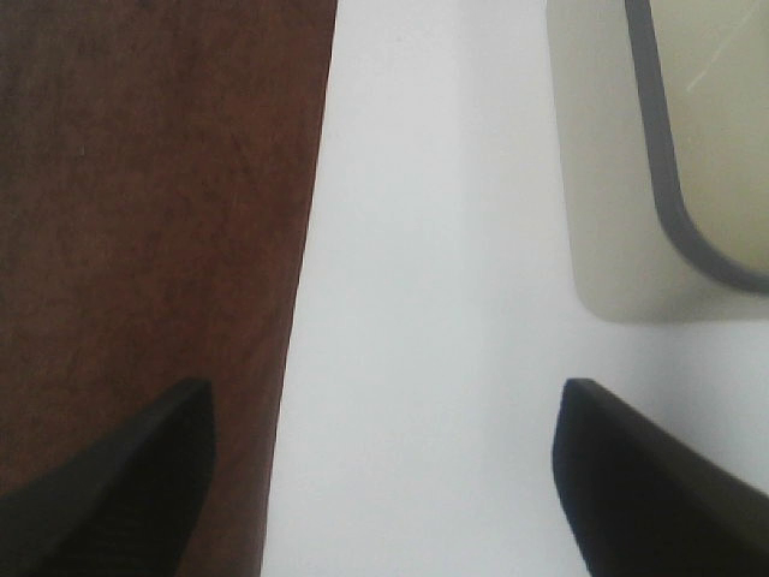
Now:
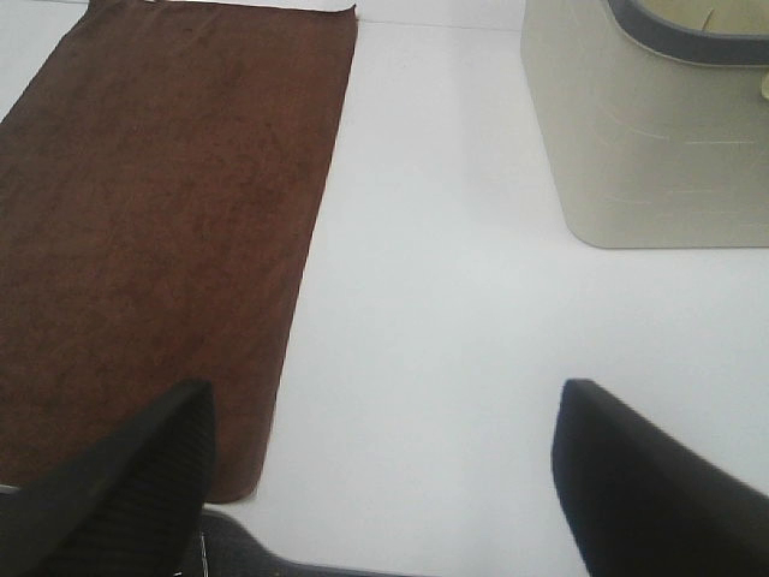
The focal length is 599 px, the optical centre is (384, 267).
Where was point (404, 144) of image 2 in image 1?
[396, 171]
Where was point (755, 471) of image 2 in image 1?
out of view
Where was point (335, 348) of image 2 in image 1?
[324, 453]
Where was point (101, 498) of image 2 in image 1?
on the gripper
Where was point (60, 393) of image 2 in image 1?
hidden
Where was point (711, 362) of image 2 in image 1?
hidden
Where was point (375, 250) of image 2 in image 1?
[363, 327]
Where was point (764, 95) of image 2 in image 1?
out of view
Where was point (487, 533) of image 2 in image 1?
out of view
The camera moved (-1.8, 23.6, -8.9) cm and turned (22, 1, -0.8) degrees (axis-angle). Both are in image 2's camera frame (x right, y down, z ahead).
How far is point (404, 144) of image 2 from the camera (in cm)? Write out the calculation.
In image 1: (396, 171)
Lens distortion: small
Corrected for the turn = (396, 171) rotated by (-22, -1, 0.8) degrees = (385, 404)
Disparity in y = 404 − 144 = 260 px
Pixels from centre = 404 − 267 = 137 px
Depth = (focal length × move down − pixels from centre × move ahead) ÷ disparity = (599 × 23.6 − 137 × (-8.9)) ÷ 260 = (14136.4 − (-1219.3)) ÷ 260 = 15355.7 ÷ 260 = 59.1 cm
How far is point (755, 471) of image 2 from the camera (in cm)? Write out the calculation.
In image 1: out of view, so can't triangulate
Depth ≈ 40.0 cm
